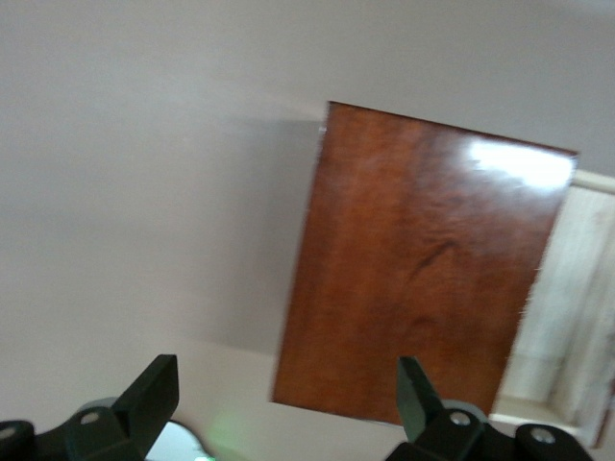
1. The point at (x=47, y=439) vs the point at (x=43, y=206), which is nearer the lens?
The point at (x=47, y=439).
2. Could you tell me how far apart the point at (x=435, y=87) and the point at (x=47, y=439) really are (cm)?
59.7 cm.
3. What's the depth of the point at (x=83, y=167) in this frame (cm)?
60.6 cm.
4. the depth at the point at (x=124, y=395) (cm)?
11.7 cm.
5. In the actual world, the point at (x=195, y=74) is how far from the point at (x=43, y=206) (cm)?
34.1 cm.
